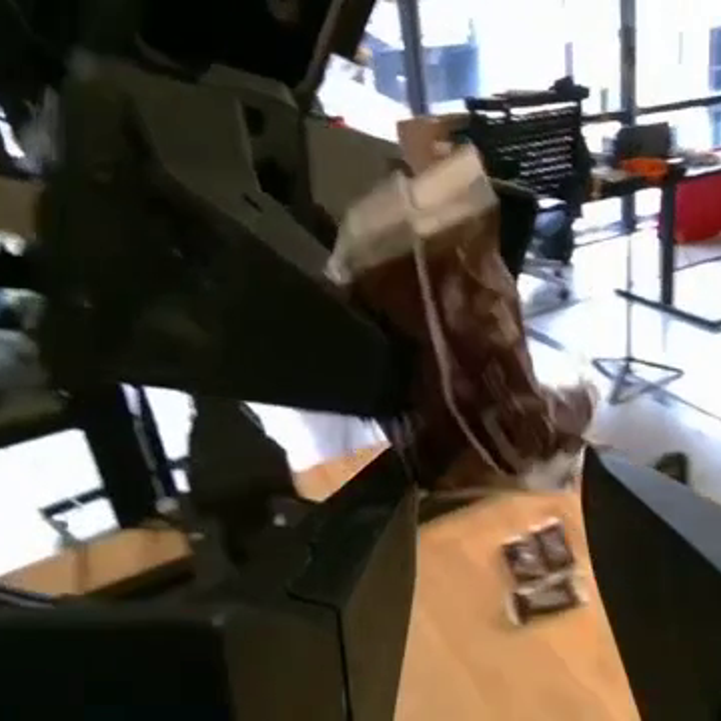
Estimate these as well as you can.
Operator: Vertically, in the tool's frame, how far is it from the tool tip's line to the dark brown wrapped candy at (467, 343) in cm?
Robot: Go 2.8 cm up.
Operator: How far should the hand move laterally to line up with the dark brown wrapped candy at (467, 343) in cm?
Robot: Maybe 0.8 cm left.
